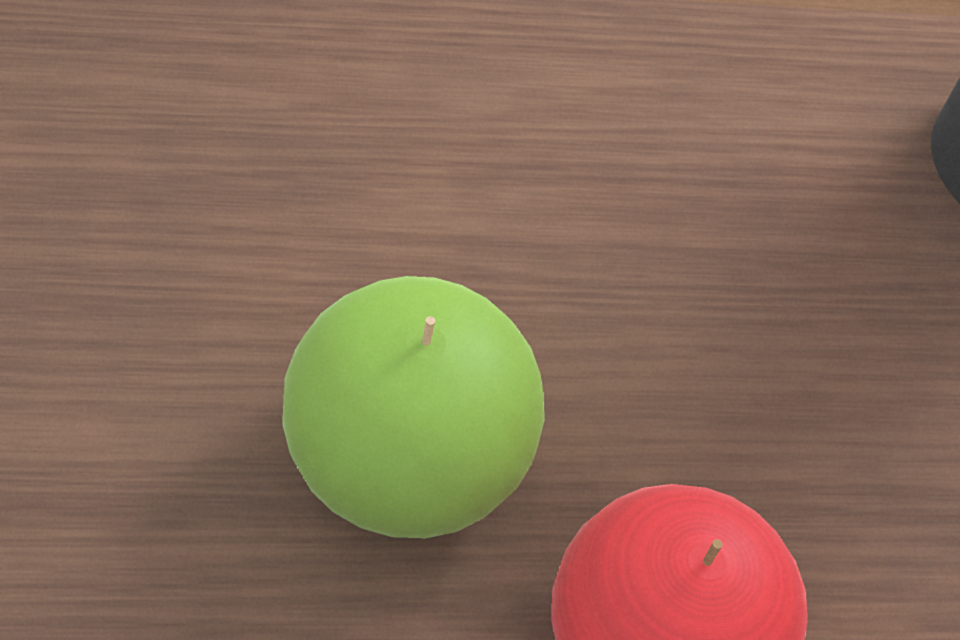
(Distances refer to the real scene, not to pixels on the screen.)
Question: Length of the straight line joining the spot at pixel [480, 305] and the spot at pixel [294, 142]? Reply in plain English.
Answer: The real-world distance between the spot at pixel [480, 305] and the spot at pixel [294, 142] is approximately 5.2 inches.

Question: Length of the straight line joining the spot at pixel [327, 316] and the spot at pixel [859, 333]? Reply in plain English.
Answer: The real-world distance between the spot at pixel [327, 316] and the spot at pixel [859, 333] is approximately 7.5 inches.

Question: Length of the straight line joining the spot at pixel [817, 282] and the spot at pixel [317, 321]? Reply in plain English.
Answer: The real-world distance between the spot at pixel [817, 282] and the spot at pixel [317, 321] is approximately 7.3 inches.

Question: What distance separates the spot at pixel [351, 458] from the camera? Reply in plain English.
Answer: In this image, the depth of the spot at pixel [351, 458] is roughly 16.4 inches.

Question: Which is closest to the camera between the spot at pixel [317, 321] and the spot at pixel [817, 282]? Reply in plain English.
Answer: Between the spot at pixel [317, 321] and the spot at pixel [817, 282], the lens is nearest to the spot at pixel [317, 321].

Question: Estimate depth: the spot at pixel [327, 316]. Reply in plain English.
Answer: From where the picture was taken, the spot at pixel [327, 316] is about 17.2 inches away.

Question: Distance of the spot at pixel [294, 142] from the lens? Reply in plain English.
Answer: Relative to the camera, the spot at pixel [294, 142] sits at a depth of 21.2 inches.

